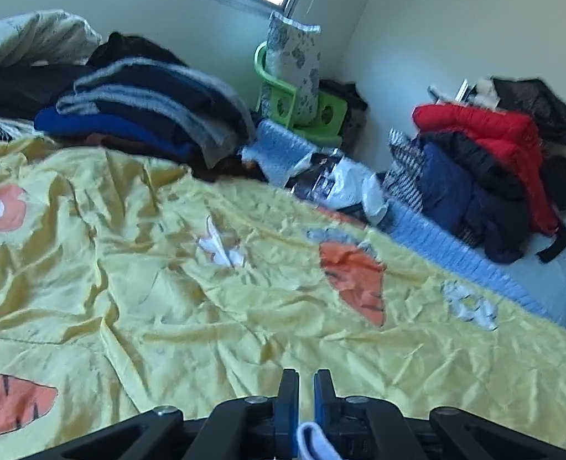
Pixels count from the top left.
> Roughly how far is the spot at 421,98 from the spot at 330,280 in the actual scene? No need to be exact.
210 centimetres.
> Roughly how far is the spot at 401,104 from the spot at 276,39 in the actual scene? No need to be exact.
87 centimetres.
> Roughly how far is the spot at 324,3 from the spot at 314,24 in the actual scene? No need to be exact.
16 centimetres.
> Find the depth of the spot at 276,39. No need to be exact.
186 centimetres.
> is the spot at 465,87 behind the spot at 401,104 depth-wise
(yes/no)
No.
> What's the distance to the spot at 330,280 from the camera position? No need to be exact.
43 centimetres.
